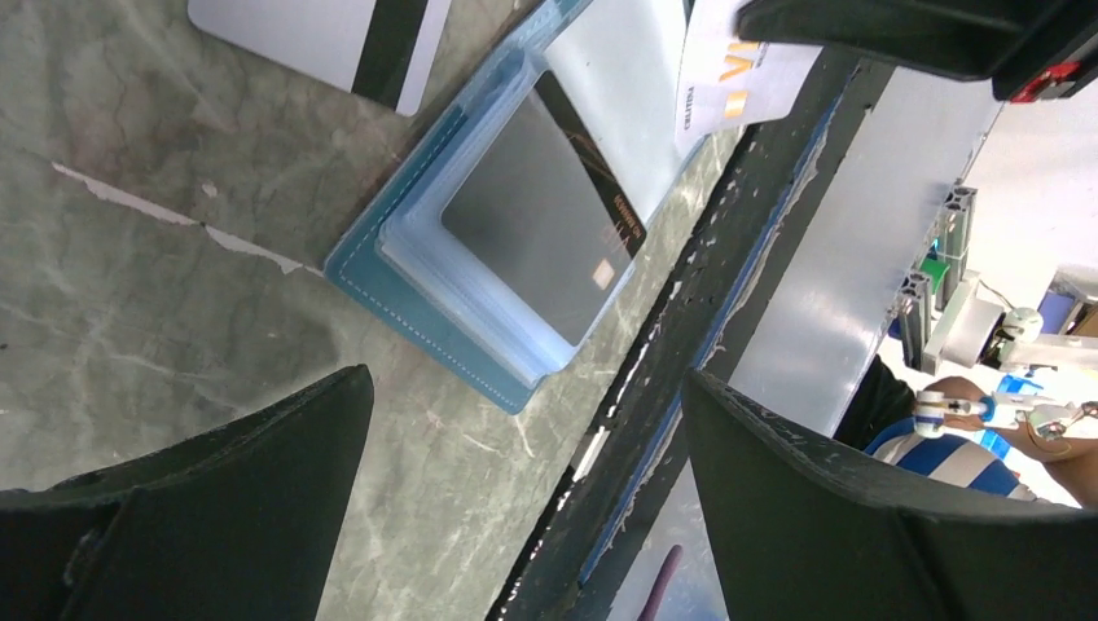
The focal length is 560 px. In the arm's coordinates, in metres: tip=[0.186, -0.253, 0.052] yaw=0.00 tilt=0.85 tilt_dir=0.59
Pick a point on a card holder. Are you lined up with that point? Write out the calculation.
Card holder: at (490, 246)
Spot straight below the gripper: (445, 331)
Gap right in the picture ≈ 0.013 m
Gap up in the picture ≈ 0.027 m
Picture right, in the arm's axes = (cos(yaw), sin(yaw)) = (cos(0.00), sin(0.00)) = (1.000, 0.000)
Picture up, in the arm's axes = (-sin(yaw), cos(yaw)) = (0.000, 1.000)
Move = gap right × picture right + gap up × picture up = 0.013 × (1.000, 0.000) + 0.027 × (0.000, 1.000) = (0.013, 0.027) m
Target = tip + move = (0.186, -0.253) + (0.013, 0.027) = (0.199, -0.226) m
Length of the move = √(0.013² + 0.027²) = 0.030 m
Lined up (within 0.02 m)? 0.030 ≥ 0.02, so no
